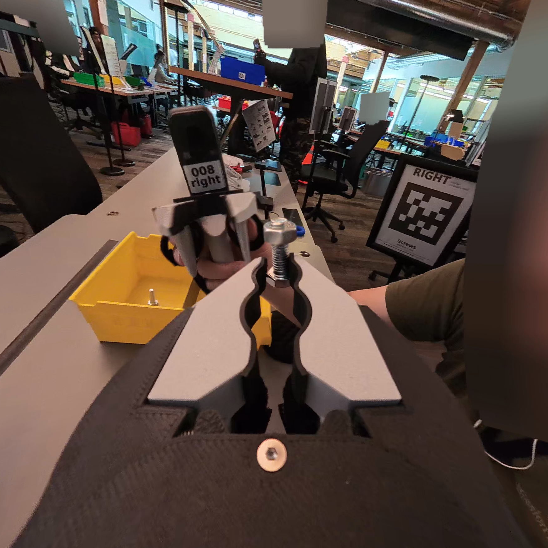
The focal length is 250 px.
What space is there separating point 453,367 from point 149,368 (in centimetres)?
43.6

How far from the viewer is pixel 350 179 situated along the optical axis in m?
2.28

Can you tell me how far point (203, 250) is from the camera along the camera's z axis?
9.70 inches

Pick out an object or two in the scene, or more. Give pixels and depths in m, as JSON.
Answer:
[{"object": "bolt", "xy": [279, 256], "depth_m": 0.132}, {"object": "grey table", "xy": [29, 272], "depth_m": 0.522}, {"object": "nut", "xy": [279, 234], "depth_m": 0.124}, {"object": "framed marker sign", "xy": [424, 214], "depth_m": 0.742}, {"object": "yellow bin", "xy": [110, 311], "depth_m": 0.366}]

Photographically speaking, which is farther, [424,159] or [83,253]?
[424,159]

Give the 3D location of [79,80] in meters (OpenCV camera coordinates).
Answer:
(-2.457, -2.449, 3.310)

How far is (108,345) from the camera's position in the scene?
41.5 cm

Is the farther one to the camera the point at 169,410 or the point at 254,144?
the point at 254,144

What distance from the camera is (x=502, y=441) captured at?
0.28 meters

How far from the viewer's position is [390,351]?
0.07m

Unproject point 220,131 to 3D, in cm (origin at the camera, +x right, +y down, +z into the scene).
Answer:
(-78.0, -208.6, 375.9)

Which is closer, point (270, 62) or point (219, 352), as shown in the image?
point (219, 352)

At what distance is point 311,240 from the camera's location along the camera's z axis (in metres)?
0.95

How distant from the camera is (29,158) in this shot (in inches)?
31.34

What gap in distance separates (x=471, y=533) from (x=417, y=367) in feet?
0.12

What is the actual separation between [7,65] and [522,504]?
17.103ft

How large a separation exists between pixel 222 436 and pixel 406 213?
2.830 ft

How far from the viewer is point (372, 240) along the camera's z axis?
876 mm
